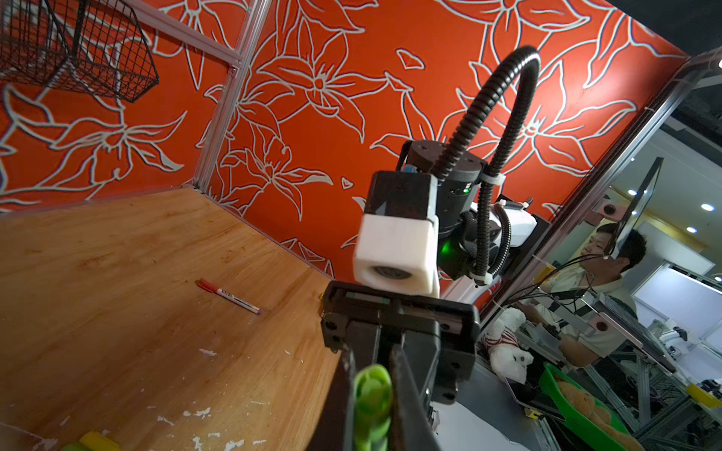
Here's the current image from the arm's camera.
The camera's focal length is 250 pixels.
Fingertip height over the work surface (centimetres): 36.5
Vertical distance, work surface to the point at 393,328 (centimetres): 34.8
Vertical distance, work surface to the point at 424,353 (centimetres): 35.2
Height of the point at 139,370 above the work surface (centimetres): 0.0
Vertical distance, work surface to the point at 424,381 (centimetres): 34.7
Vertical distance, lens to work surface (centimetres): 43.5
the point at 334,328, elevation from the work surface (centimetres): 32.2
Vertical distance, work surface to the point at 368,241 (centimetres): 39.7
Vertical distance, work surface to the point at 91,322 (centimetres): 0.0
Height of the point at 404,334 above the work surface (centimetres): 35.1
